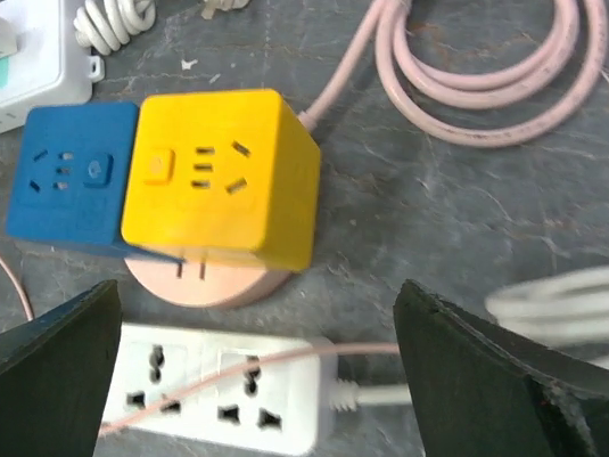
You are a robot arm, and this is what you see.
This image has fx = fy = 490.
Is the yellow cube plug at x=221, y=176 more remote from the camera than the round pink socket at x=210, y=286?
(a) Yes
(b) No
b
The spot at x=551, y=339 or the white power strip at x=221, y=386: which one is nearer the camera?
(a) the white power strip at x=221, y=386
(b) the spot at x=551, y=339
b
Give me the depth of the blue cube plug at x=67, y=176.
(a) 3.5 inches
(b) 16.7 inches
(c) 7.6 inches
c
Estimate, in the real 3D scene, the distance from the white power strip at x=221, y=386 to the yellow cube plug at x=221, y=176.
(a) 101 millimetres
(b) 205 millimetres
a
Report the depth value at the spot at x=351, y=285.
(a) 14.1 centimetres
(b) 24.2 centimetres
b
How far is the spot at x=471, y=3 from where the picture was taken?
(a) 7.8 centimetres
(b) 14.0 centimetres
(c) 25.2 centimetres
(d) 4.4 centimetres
c
